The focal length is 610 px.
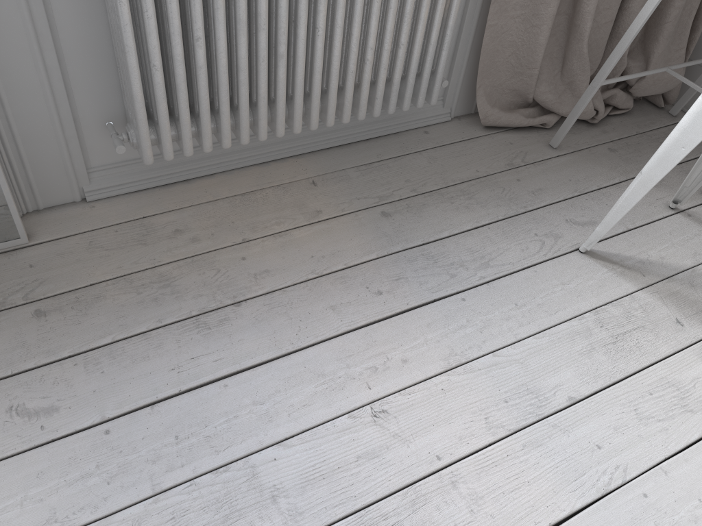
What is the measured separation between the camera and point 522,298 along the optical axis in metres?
1.44

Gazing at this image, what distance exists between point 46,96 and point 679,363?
150 centimetres

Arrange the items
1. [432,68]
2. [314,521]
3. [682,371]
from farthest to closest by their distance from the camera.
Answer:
[432,68] → [682,371] → [314,521]

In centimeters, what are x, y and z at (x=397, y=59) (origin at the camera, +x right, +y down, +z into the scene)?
(12, -52, 156)

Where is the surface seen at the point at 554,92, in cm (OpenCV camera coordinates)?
(64, -53, 191)

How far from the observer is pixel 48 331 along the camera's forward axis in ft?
4.06

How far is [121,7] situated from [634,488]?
132 cm

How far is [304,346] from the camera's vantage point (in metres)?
1.28

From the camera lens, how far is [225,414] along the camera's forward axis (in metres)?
1.15

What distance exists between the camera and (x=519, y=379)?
1.27m

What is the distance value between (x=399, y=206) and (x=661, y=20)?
103 centimetres

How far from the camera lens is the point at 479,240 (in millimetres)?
1568

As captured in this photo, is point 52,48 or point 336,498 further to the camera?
point 52,48

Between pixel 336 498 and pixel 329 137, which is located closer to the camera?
pixel 336 498

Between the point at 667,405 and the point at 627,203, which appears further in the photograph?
the point at 627,203

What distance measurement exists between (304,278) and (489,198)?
605mm

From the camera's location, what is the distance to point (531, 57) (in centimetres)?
180

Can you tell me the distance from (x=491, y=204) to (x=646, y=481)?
80 centimetres

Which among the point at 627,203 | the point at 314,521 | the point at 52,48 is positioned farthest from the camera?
the point at 627,203

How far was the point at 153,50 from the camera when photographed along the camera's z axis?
1237 mm

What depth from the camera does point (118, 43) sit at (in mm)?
1246

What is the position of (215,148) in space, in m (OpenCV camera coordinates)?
(-0.36, -0.30, 1.63)

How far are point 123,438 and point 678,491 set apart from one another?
3.37 feet
